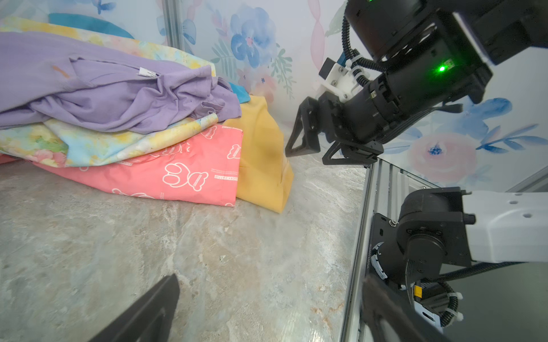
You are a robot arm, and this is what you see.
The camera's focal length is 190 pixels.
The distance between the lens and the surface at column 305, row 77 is 52.3 centimeters.
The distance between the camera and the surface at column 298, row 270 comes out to 29.3 centimeters.
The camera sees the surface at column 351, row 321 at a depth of 26.5 centimeters.
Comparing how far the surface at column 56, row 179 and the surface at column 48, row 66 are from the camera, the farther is the surface at column 56, row 179.
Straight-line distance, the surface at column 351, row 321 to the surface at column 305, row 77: 51.0 centimeters.
